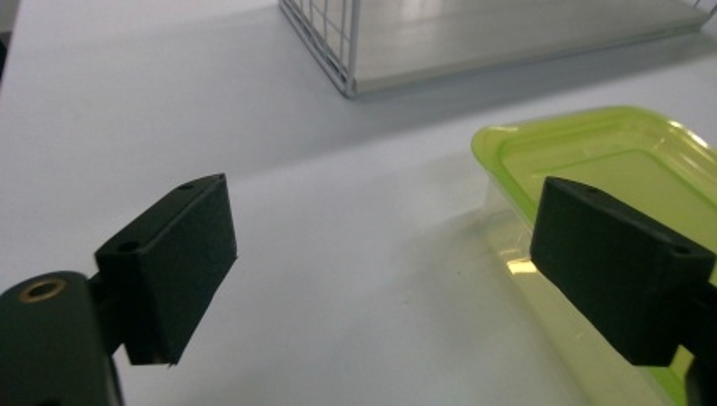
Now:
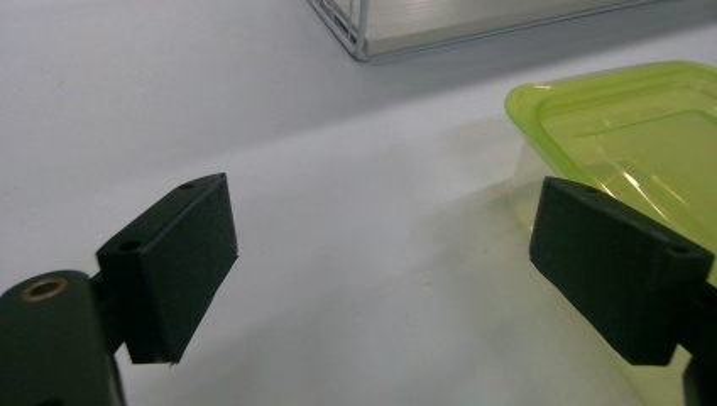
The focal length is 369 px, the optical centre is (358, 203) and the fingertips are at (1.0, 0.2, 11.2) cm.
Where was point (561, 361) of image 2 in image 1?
[529, 379]
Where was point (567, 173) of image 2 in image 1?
[522, 206]
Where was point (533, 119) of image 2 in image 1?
[495, 157]
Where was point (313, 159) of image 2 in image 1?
[302, 188]
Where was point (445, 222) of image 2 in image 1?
[422, 246]
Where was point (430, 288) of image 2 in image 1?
[408, 306]
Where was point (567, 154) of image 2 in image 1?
[523, 189]
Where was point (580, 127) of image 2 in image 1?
[538, 164]
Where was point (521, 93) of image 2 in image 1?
[486, 134]
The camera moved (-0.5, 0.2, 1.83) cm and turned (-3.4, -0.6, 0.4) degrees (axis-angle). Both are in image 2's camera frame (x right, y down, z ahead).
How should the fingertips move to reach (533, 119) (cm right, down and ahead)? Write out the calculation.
Match in image 1: (495, 157)
Lens distortion: small
With the camera's turn undone = (495, 157) rotated by (3.4, 0.6, -0.4) degrees = (500, 133)
Disparity in x = 500 - 533 = -33 px
Pixels from centre = 500 - 358 = 142 px
Depth = (focal length × move right - pixels from centre × move ahead) / disparity = (369 × (-0.5) - 142 × 1.83) / (-33) = (-184.5 - 259.86) / (-33) = -444.36 / (-33) = 13.5 cm
Right of the camera = (x - centre x) × depth / focal length = (533 - 358) × 13.5 / 369 = 6.4 cm
Down from the camera = (y - centre y) × depth / focal length = (119 - 203) × 13.5 / 369 = -3.1 cm
From the fingertips = (right, down, depth) - fingertips = (6.4, -3.1, 13.5) - (1.0, 0.2, 11.2) = (5.4, -3.3, 2.3) cm
Between the fingers? no
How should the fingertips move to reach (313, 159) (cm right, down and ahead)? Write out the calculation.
Match in image 1: (302, 188)
Lens distortion: small
With the camera's turn undone = (302, 188) rotated by (3.4, 0.6, -0.4) degrees = (306, 166)
Disparity in x = 306 - 313 = -7 px, too small to triangulate
Depth by eye ≈ 17.8 cm
Right of the camera = (x - centre x) × depth / focal length = (313 - 358) × 17.8 / 369 = -2.2 cm
Down from the camera = (y - centre y) × depth / focal length = (159 - 203) × 17.8 / 369 = -2.1 cm
From the fingertips = (right, down, depth) - fingertips = (-2.2, -2.1, 17.8) - (1.0, 0.2, 11.2) = (-3.2, -2.3, 6.6) cm
Between the fingers? no
